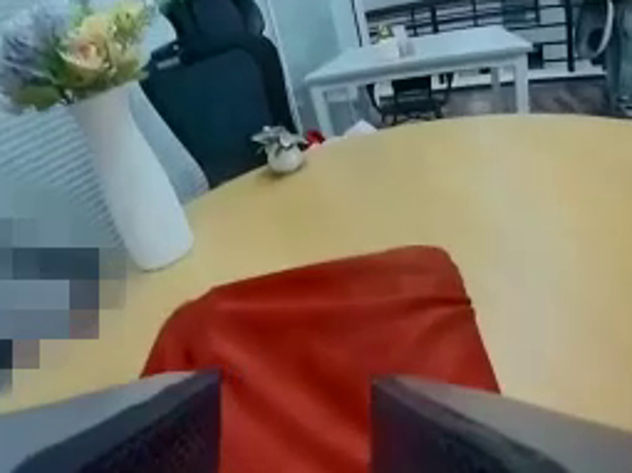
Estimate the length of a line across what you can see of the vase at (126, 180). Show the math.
Actual span: about 8.2 cm
Edges: (102, 191), (162, 166)
Apparent span = sqrt((162 - 102)^2 + (191 - 166)^2) = 65 px
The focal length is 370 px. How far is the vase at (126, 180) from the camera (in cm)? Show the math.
Depth = focal length * actual span / apparent span = 370 * 8.2 / 65 = 46.7 cm
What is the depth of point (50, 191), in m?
0.829
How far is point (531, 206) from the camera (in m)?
0.395
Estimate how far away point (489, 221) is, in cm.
39.3
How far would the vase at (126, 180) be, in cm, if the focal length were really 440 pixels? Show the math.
Depth = focal length * actual span / apparent span = 440 * 8.2 / 65 = 55.5 cm
